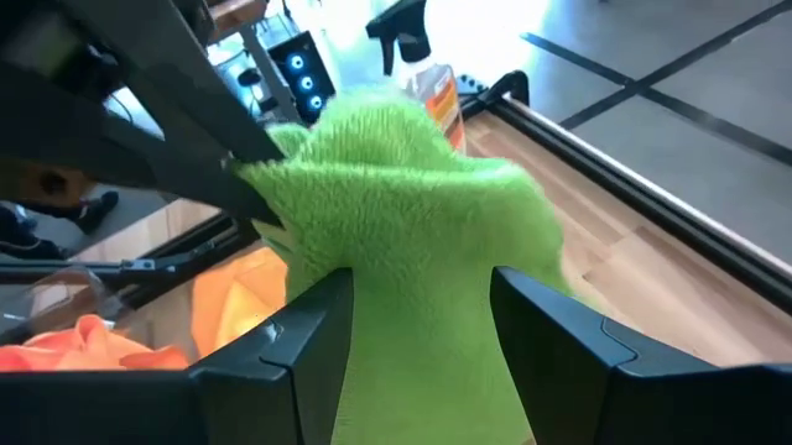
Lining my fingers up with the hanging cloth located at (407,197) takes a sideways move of 0.3 inches to the left.
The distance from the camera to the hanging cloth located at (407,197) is 4.0 inches.
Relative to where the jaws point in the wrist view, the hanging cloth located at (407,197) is 1.0 inches up.
